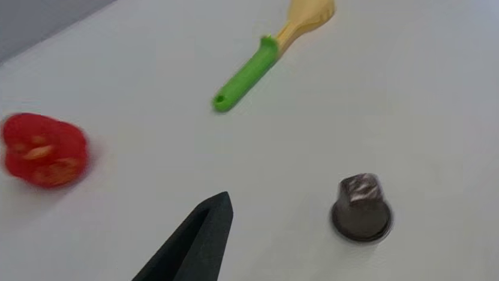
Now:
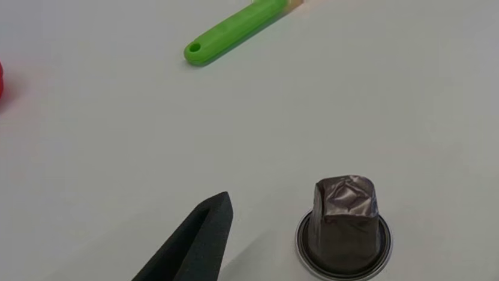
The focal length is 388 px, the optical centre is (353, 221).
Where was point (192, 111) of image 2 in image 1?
[231, 147]
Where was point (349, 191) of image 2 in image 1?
[363, 183]
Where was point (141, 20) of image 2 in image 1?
[167, 82]
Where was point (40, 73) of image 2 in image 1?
[107, 136]
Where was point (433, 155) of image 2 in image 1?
[409, 152]
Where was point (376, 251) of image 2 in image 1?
[384, 220]
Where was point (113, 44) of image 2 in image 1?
[153, 104]
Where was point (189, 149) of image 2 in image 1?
[237, 175]
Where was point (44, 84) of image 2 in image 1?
[113, 144]
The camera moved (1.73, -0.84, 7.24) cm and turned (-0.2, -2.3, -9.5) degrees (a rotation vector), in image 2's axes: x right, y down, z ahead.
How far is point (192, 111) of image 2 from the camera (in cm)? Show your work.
In image 1: (231, 147)
Lens distortion: small
Corrected for the turn = (231, 147) rotated by (0.2, 2.3, 9.5) degrees = (262, 129)
Parallax in x = 262 − 192 = 70 px
Pixels from centre = 262 − 353 = -91 px
Depth = (focal length × move right − pixels from centre × move ahead) / parallax = (388 × 1.73 − (-91) × 7.24) / 70 = (671.24 − (-658.84)) / 70 = 1330.08 / 70 = 19.0 cm
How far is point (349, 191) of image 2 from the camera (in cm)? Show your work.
In image 1: (363, 183)
Lens distortion: small
Corrected for the turn = (363, 183) rotated by (0.2, 2.3, 9.5) degrees = (385, 185)
Parallax in x = 385 − 349 = 36 px
Pixels from centre = 385 − 353 = 32 px
Depth = (focal length × move right − pixels from centre × move ahead) / parallax = (388 × 1.73 − 32 × 7.24) / 36 = (671.24 − 231.68) / 36 = 439.56 / 36 = 12.2 cm
